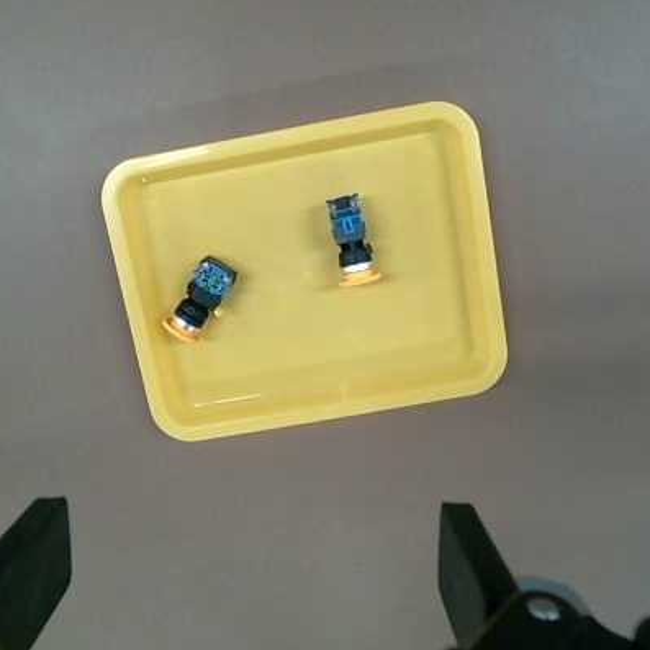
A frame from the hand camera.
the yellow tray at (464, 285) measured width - 33 centimetres
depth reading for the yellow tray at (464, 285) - 59 centimetres
